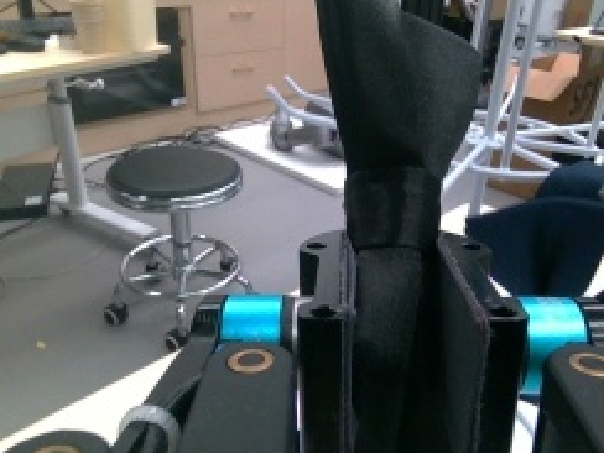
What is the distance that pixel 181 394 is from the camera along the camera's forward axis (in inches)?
2.74

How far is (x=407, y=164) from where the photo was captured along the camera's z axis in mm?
96

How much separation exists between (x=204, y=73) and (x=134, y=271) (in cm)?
148.9

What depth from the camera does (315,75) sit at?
3.256m

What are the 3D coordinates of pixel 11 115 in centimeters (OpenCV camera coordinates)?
(-86.2, -33.0, 166.9)

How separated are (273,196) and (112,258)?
711mm

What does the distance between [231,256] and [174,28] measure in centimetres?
147.4

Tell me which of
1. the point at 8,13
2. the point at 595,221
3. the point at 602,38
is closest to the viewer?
the point at 595,221

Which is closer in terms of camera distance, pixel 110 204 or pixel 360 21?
pixel 360 21

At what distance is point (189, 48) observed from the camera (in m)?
2.673

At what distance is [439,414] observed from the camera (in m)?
0.085

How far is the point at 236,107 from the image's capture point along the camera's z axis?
2.980m

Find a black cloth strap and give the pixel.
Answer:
[394, 204]

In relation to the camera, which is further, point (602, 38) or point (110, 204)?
point (110, 204)

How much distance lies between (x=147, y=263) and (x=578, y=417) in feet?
5.330

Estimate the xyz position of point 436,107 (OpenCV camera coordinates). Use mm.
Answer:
(25, -22, 99)

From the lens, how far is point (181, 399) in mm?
69

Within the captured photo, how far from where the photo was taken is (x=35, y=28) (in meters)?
1.528
